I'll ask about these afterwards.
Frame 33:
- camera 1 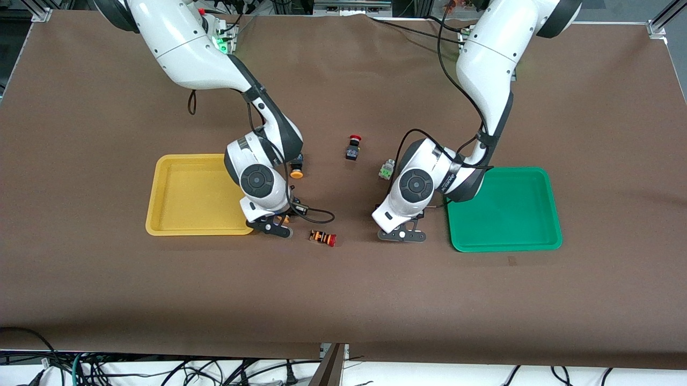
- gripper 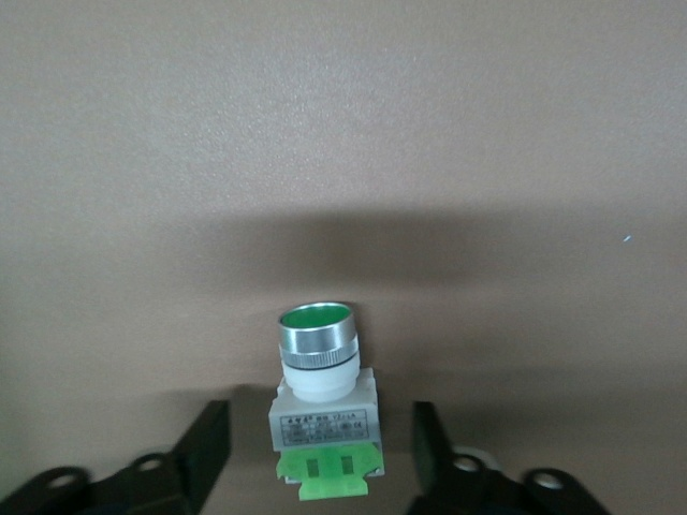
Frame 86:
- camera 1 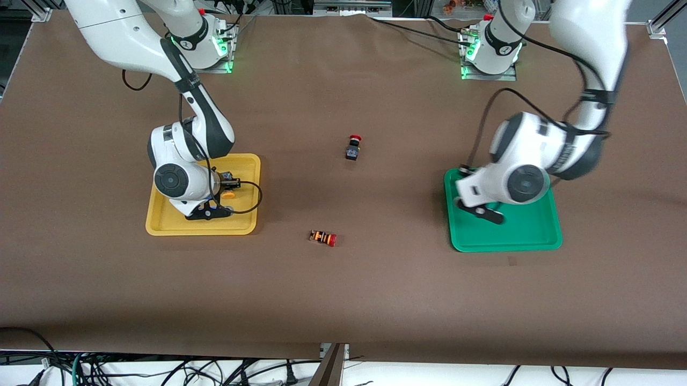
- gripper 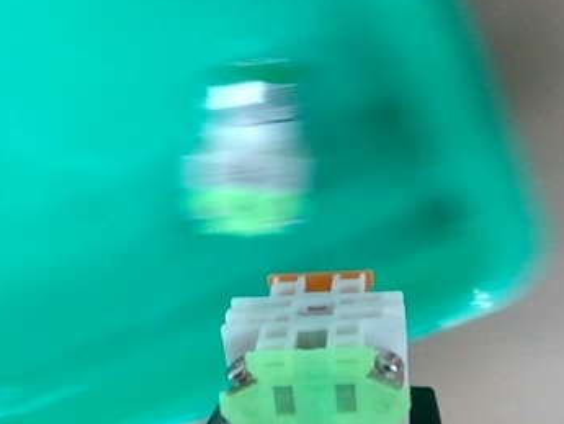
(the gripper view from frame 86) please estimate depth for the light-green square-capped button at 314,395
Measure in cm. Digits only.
11.4

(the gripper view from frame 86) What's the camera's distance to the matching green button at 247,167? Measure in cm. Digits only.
27.0

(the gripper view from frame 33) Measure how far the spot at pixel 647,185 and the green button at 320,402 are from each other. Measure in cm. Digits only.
13.8

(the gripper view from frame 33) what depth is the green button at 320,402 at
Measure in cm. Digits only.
14.2

